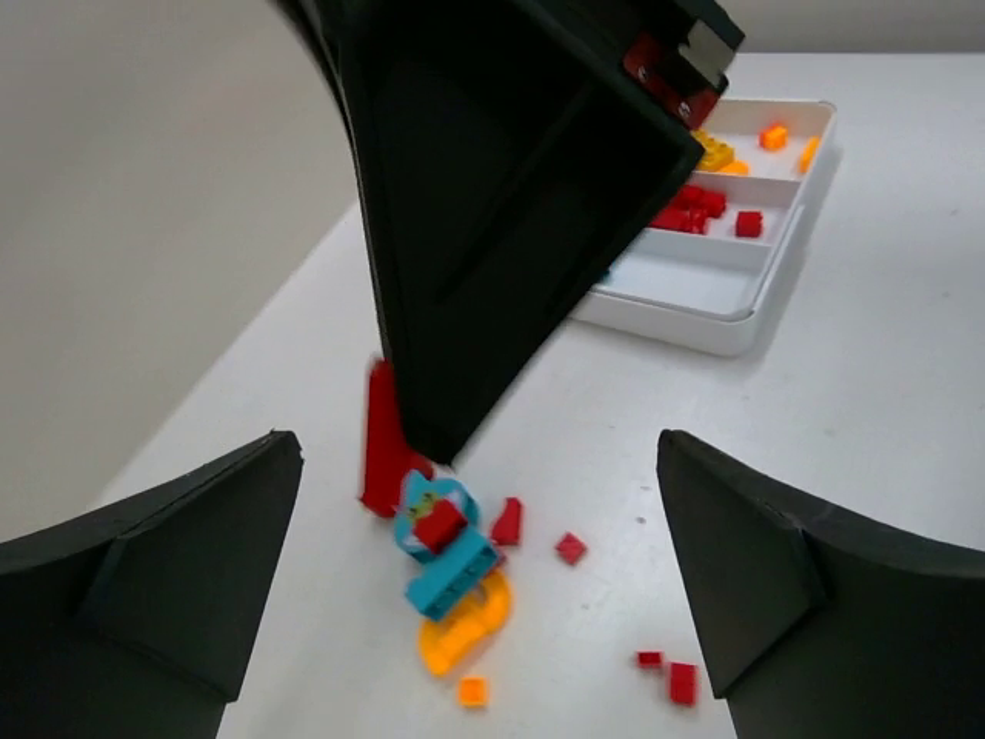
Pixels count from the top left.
Question: Measured from the gripper's fingertips, which is closer: the tray at pixel x=693, y=291 or the tiny red brick at pixel x=682, y=681? Format: JSON
Answer: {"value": "tiny red brick"}

Question: Is the robot's gripper left of the tiny red lego at pixel x=508, y=527 in this frame? Format: JSON
Answer: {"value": true}

Question: How far should the tiny red lego at pixel x=508, y=527 move left/right, up/down and forward/back, in the camera's frame, to reach where the small orange lego at pixel x=473, y=692 is? [millimetres] Use signs: + is right and down and forward. Format: JSON
Answer: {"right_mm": -24, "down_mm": 93, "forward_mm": -51}

